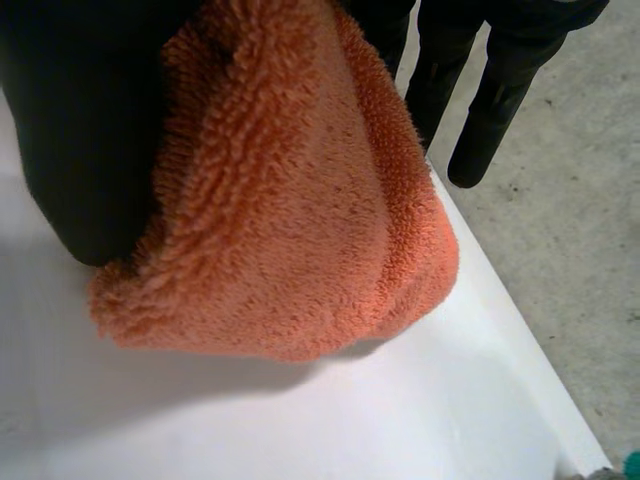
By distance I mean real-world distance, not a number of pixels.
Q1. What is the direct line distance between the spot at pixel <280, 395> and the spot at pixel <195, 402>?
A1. 3.2 cm or so.

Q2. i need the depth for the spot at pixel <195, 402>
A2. The camera is 10.8 cm from the spot at pixel <195, 402>.

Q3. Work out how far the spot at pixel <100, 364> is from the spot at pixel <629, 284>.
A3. Somewhere around 55.1 cm.

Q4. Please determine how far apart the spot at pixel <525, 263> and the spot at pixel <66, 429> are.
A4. Around 54.4 cm.

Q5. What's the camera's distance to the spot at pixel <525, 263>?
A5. 51.7 cm from the camera.

